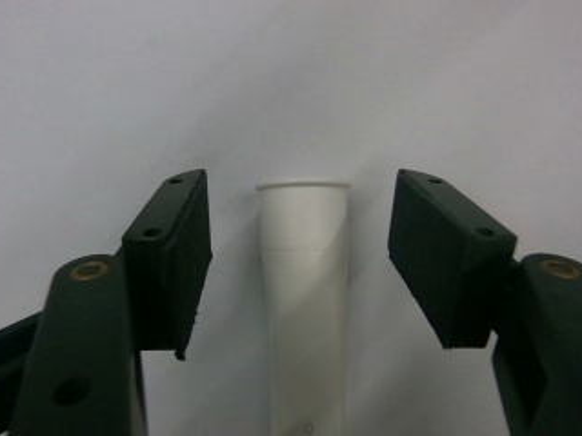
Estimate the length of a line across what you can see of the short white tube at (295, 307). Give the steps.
Physical size: about 2.1 cm
Endpoints: (268, 307), (344, 307)
Size in the image = 344 - 268 = 76 px
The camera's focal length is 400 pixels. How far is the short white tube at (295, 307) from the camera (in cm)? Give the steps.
Distance from the camera = focal length * physical size / size in the image = 400 * 2.1 / 76 = 11.1 cm
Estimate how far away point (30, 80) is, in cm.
13.8
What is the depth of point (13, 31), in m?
0.140
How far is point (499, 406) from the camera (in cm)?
11.8
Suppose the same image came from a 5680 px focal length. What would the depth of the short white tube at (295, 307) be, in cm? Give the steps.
Distance from the camera = focal length * physical size / size in the image = 5680 * 2.1 / 76 = 156.9 cm
